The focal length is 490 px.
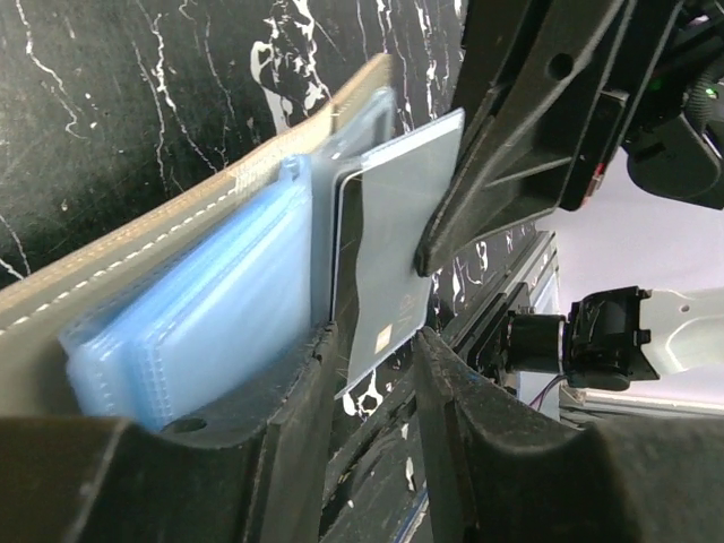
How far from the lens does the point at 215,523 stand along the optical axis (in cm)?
5.5

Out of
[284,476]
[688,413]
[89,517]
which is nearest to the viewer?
[89,517]

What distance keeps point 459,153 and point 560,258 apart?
2.140ft

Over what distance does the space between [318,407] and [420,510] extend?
282 mm

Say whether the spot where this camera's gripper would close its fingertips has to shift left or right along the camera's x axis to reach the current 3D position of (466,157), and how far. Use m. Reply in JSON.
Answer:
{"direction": "right", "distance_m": 0.032}

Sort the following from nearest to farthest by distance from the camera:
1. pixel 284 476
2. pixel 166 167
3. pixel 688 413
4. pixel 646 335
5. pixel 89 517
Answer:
pixel 89 517, pixel 284 476, pixel 166 167, pixel 646 335, pixel 688 413

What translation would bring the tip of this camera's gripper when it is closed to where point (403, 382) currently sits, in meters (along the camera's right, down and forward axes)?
(0.026, 0.059, 0.193)

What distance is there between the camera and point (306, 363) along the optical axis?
0.109 meters

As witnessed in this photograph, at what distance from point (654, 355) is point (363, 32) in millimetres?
352

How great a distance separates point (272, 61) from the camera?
0.769 ft

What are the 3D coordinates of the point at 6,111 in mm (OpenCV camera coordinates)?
(-101, -46, 142)

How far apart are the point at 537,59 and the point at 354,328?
0.108 m

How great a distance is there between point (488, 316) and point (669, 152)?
0.270 m

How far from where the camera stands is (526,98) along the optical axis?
0.530ft

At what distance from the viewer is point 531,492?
0.047 meters

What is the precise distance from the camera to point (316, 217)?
122 millimetres

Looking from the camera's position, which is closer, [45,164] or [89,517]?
[89,517]

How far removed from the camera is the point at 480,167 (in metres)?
0.163

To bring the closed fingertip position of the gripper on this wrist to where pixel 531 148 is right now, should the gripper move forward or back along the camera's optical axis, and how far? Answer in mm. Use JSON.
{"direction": "forward", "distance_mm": 41}

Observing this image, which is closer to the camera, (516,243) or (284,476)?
(284,476)

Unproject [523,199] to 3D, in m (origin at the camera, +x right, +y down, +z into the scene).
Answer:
(0.068, -0.030, 0.203)

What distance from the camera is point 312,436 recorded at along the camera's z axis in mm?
106

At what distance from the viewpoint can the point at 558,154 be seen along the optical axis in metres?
0.191

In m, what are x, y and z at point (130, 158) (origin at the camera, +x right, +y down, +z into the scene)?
(-0.081, -0.039, 0.173)

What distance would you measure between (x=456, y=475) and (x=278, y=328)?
0.064 metres

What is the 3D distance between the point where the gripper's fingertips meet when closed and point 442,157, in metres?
0.059
